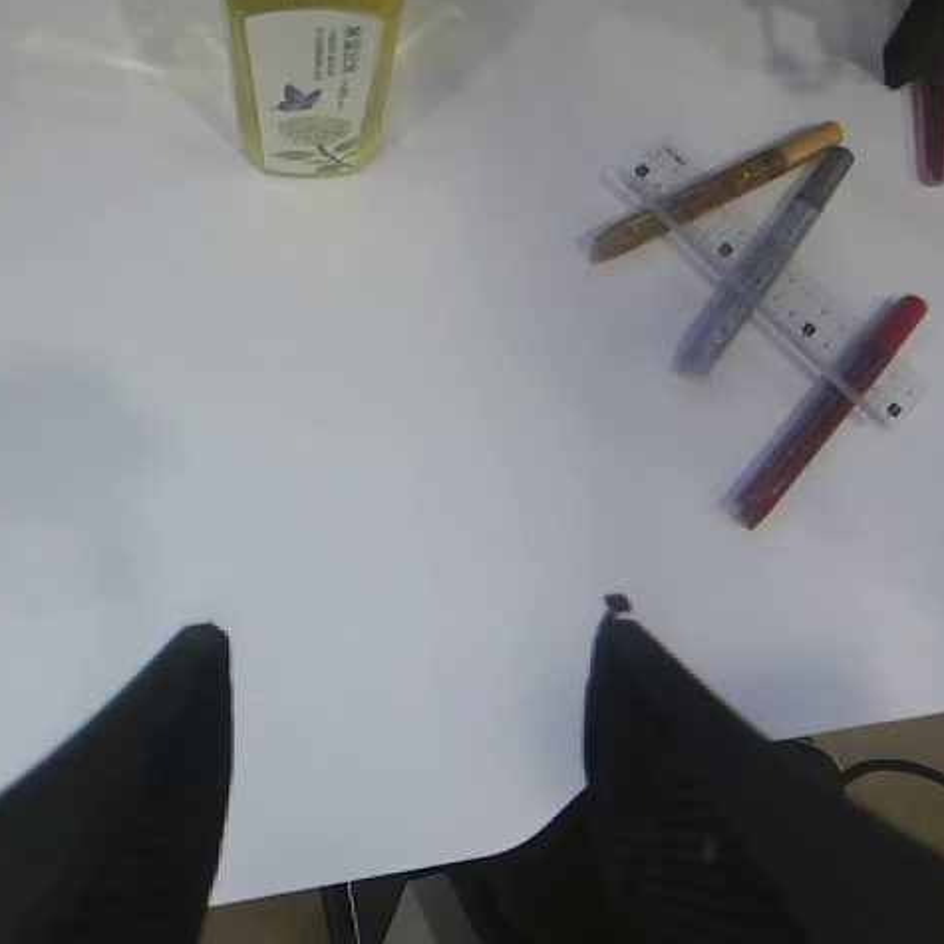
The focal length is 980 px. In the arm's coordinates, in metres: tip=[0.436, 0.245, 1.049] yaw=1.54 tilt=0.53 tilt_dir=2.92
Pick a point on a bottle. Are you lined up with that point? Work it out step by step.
Bottle: at (314, 50)
Going straight down, the gripper lands at: (323, 618)
Gap right in the picture ≈ -0.011 m
Gap up in the picture ≈ 0.188 m
Picture right, in the arm's axes = (cos(yaw), sin(yaw)) = (cos(1.54), sin(1.54)) = (0.031, 1.000)
Picture up, in the arm's axes = (-sin(yaw), cos(yaw)) = (-1.000, 0.031)
Move = gap right × picture right + gap up × picture up = -0.011 × (0.031, 1.000) + 0.188 × (-1.000, 0.031) = (-0.188, -0.005) m
New position = tip + move = (0.436, 0.245) + (-0.188, -0.005) = (0.248, 0.240) m
Length of the move = √((-0.188)² + (-0.005)²) = 0.188 m
Lined up (within 0.02 m)? 0.188 ≥ 0.02, so no
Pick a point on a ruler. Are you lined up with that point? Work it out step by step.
Ruler: at (799, 313)
Going straight down, the gripper lands at: (323, 618)
Gap right in the picture ≈ 0.212 m
Gap up in the picture ≈ 0.138 m
Picture right, in the arm's axes = (cos(yaw), sin(yaw)) = (cos(1.54), sin(1.54)) = (0.031, 1.000)
Picture up, in the arm's axes = (-sin(yaw), cos(yaw)) = (-1.000, 0.031)
Move = gap right × picture right + gap up × picture up = 0.212 × (0.031, 1.000) + 0.138 × (-1.000, 0.031) = (-0.131, 0.216) m
New position = tip + move = (0.436, 0.245) + (-0.131, 0.216) = (0.305, 0.461) m
Length of the move = √((-0.131)² + 0.216²) = 0.253 m
Lined up (within 0.02 m)? 0.253 ≥ 0.02, so no
